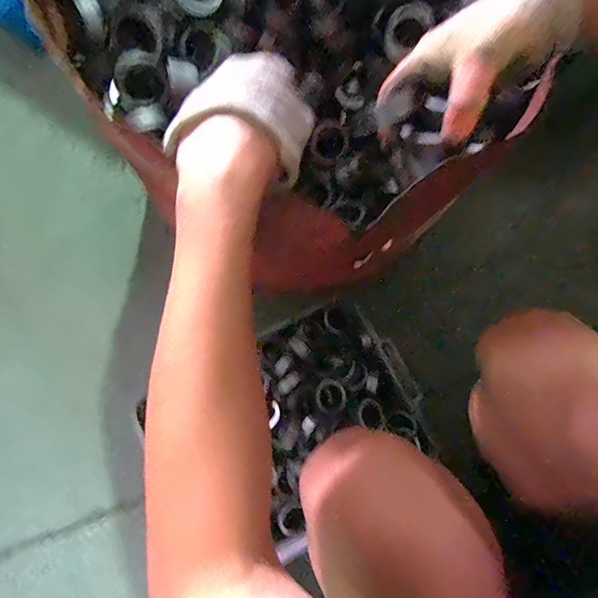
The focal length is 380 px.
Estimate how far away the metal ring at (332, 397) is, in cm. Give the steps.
Edges: (325, 378), (325, 412)
Real size ≈ 5.4 cm
Apparent size = 412 - 378 = 34 px
Depth = focal length · real size / apparent size = 380 · 5.4 / 34 = 60.4 cm
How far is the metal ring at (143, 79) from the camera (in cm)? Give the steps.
Edges: (138, 48), (138, 103)
Real size ≈ 5.6 cm
Apparent size = 103 - 48 = 55 px
Depth = focal length · real size / apparent size = 380 · 5.6 / 55 = 38.7 cm
